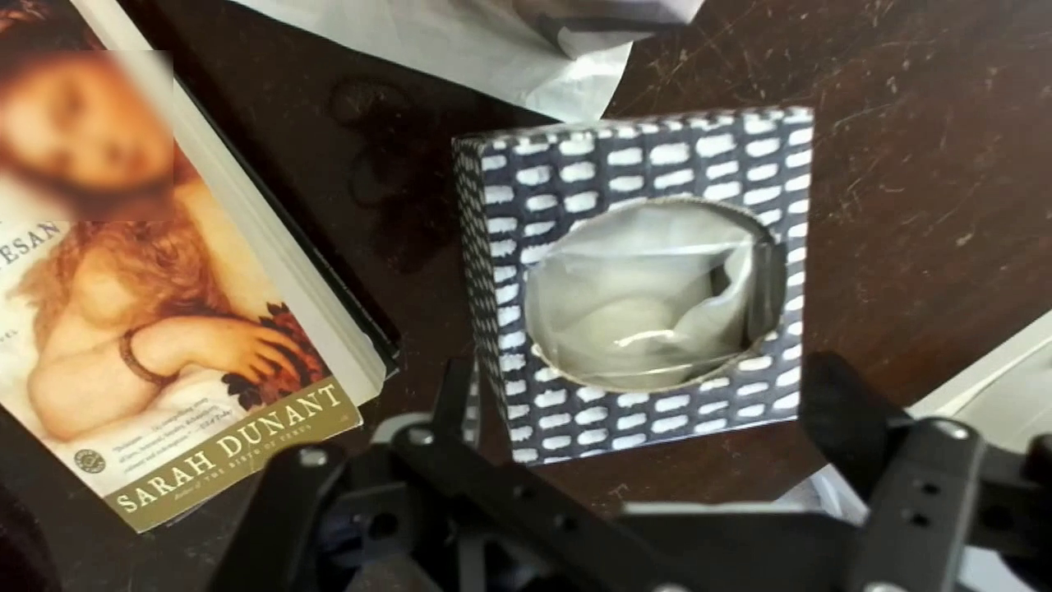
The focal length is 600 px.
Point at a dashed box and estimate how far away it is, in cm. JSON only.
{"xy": [542, 178], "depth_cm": 18.7}
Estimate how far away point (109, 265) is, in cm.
23.9
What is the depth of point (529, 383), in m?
0.21
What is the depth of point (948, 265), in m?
0.39
